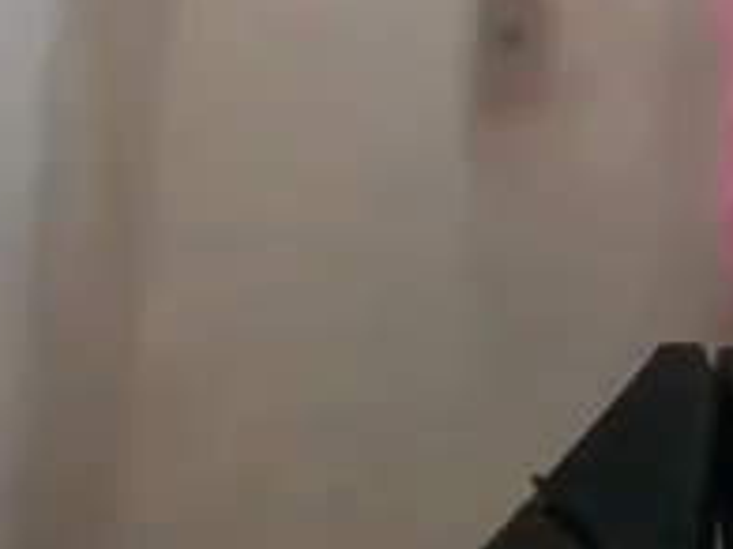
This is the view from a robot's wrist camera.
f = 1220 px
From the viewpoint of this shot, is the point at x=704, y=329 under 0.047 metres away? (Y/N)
N.

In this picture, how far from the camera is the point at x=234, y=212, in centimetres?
11.3 centimetres.

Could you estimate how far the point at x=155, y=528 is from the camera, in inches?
4.4 inches.

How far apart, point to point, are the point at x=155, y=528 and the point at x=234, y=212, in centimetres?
2.8 centimetres.

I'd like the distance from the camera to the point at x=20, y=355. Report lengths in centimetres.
11.8 centimetres.

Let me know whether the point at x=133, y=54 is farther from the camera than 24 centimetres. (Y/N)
N.

